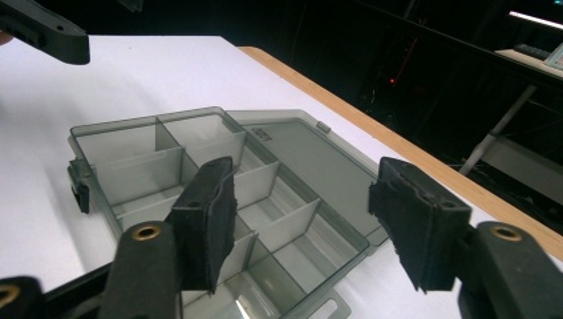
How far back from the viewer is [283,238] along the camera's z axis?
0.215 metres

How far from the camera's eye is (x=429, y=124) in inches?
64.87

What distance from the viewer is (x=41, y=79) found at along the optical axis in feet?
1.070

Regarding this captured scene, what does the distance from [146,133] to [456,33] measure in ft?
4.874

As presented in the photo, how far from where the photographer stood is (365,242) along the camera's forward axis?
0.192 meters

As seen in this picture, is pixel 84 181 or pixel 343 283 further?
pixel 343 283

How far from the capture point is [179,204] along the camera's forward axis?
0.068 meters

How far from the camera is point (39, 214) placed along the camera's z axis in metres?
0.199

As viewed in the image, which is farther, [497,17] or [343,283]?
[497,17]

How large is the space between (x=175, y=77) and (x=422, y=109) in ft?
4.583

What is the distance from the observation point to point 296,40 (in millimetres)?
1449

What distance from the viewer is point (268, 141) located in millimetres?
319

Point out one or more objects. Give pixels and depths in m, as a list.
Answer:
- box (133,173): 0.212 m

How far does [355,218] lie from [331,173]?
64mm

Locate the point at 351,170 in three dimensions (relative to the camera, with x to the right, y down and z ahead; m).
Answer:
(0.081, 0.013, 0.331)

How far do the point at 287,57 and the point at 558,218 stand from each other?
168.0 cm

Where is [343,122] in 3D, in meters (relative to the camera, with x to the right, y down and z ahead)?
(0.092, -0.054, 0.427)

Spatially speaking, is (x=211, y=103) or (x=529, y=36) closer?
(x=211, y=103)
